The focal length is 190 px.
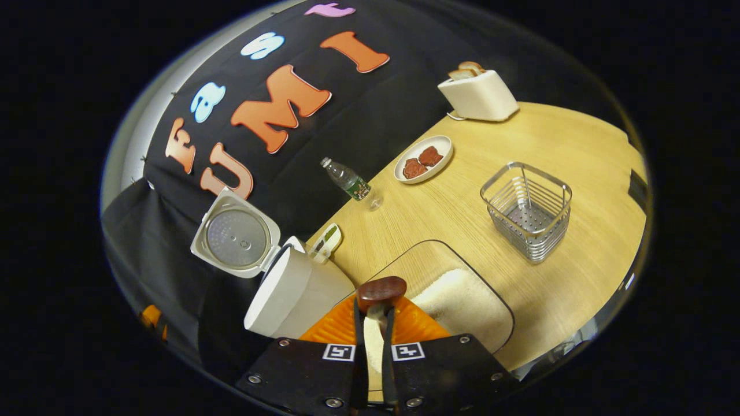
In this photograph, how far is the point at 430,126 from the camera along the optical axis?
692 millimetres

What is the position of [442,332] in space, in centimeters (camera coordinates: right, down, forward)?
(4.0, 7.8, 7.8)

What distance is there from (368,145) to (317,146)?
0.209 m

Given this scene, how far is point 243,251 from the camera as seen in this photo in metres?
0.454

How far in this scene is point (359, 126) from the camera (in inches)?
26.14

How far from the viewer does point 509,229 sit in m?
0.175

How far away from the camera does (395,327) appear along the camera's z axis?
8.9 cm

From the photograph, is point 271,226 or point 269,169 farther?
point 269,169

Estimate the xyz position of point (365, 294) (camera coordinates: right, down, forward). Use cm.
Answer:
(-0.4, 6.1, 10.8)

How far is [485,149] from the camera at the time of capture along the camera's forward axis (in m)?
0.360

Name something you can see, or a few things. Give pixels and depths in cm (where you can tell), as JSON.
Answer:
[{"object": "wooden spoon", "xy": [381, 290], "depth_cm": 11.1}, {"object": "white plate", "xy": [424, 159], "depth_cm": 50.6}, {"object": "rice cooker", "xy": [295, 292]}, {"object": "clear water bottle", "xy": [351, 182]}, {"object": "holder", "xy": [526, 210], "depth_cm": 18.5}, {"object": "small white dish", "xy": [328, 240], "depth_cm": 63.6}]

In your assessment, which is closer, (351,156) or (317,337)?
(317,337)

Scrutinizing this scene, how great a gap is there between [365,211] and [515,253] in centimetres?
47.5

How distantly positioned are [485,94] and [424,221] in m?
0.387

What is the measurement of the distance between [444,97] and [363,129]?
1.328ft

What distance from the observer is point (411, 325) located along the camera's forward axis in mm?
89

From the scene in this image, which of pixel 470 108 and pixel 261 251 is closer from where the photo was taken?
pixel 470 108

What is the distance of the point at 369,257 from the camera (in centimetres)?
42.0
